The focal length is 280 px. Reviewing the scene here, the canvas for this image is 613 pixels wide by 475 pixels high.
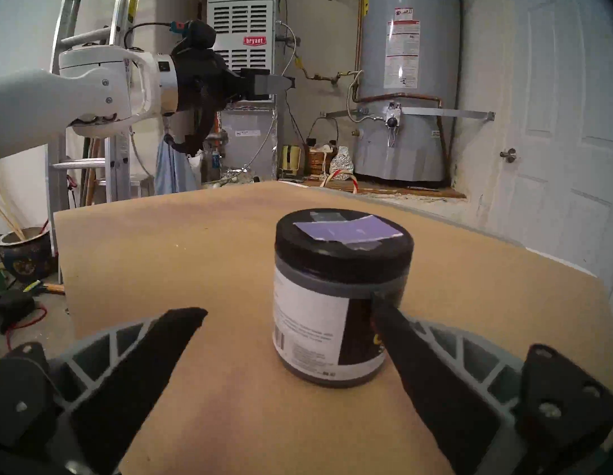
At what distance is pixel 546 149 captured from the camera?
1.030m

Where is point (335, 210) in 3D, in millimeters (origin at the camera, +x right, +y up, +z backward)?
(19, 17, -171)

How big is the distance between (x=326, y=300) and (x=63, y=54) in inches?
14.04

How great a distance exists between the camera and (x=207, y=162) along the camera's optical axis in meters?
1.609

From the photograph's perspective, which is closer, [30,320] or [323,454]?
[323,454]

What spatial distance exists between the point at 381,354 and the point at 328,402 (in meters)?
0.038

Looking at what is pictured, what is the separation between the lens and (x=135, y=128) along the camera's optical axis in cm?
137.6

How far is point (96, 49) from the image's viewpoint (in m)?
0.231

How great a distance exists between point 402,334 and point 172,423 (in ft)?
0.372

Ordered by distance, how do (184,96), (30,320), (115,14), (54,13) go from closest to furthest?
(184,96) → (115,14) → (30,320) → (54,13)

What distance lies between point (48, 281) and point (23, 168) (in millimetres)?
823

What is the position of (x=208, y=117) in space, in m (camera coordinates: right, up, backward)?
(-0.122, 0.152, -0.327)

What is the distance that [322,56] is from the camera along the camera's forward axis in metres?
1.908

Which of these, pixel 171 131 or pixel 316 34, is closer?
pixel 171 131

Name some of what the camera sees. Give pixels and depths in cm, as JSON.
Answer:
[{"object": "lilac swatch", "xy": [350, 230], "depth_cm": 14.2}]

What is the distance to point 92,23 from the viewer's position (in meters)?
1.116

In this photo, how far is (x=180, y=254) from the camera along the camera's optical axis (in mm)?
274

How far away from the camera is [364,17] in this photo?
60.22 inches
